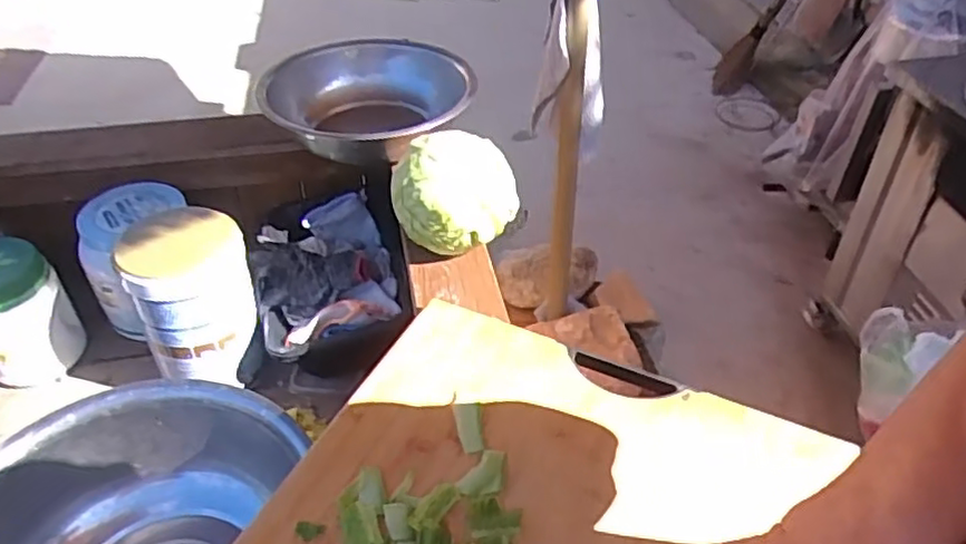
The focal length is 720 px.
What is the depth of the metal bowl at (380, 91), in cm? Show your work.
Edge pixels: (254, 89), (476, 89)
Physical span ≈ 26.8 cm
Span in the image = 476 − 254 = 222 px
Distance from the camera = focal length × physical span ÷ span in the image = 720 × 26.8 ÷ 222 = 86.9 cm
